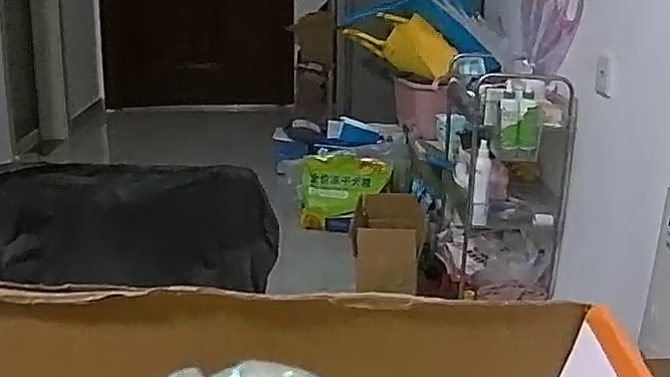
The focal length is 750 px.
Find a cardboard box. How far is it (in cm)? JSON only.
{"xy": [388, 224], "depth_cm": 196.4}
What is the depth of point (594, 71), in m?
1.57
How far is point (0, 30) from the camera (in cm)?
304.8
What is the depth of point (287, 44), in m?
4.42
